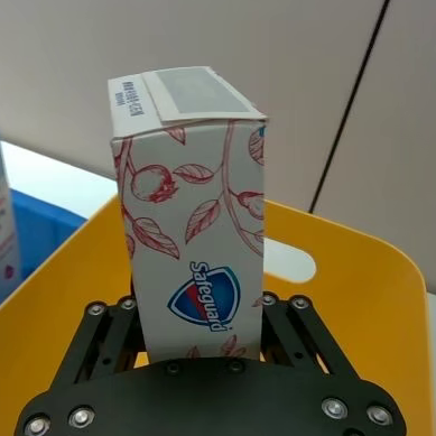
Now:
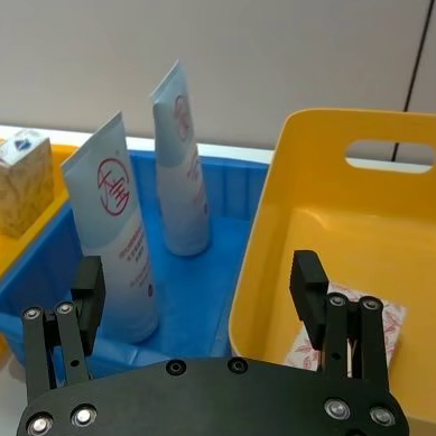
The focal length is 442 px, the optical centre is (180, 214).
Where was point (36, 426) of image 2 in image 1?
on the gripper
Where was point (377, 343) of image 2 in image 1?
on the gripper
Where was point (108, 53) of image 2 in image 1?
out of view
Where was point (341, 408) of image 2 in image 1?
on the gripper
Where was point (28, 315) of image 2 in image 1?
on the gripper
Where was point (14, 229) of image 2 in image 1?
out of view
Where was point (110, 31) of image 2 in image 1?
out of view
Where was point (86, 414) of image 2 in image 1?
on the gripper
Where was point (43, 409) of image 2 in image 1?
on the gripper
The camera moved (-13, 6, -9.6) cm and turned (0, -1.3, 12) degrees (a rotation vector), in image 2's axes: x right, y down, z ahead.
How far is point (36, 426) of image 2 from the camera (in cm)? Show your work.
Match in image 1: it moves with the camera, so can't triangulate
Depth ≈ 10.4 cm
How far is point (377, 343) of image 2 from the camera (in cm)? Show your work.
Match in image 1: it moves with the camera, so can't triangulate
Depth ≈ 13.8 cm
